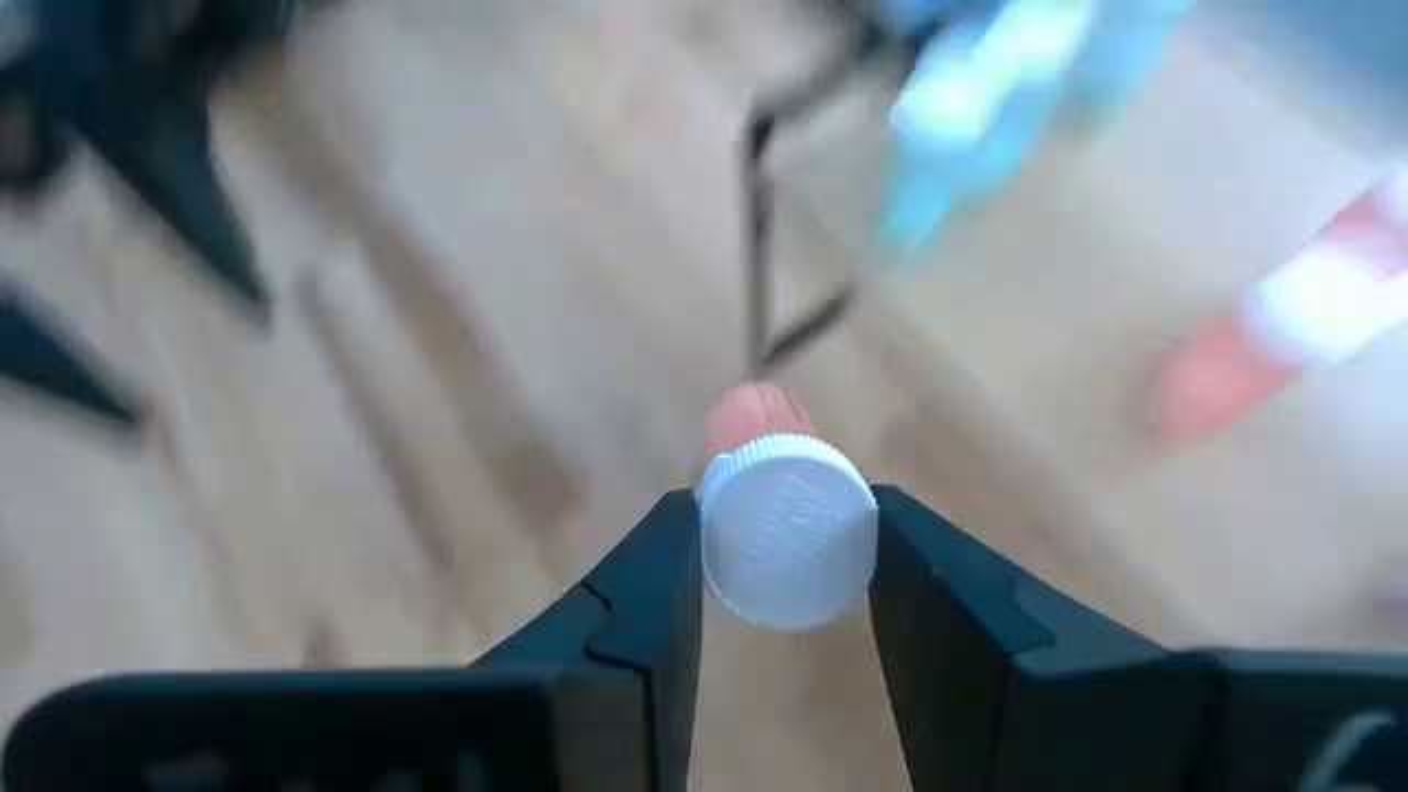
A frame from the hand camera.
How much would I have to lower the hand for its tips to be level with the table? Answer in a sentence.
The tips are 24.5cm up.

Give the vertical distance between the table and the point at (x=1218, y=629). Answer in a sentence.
It's 0.0cm up.

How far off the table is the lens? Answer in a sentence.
The camera is at 35.4cm.

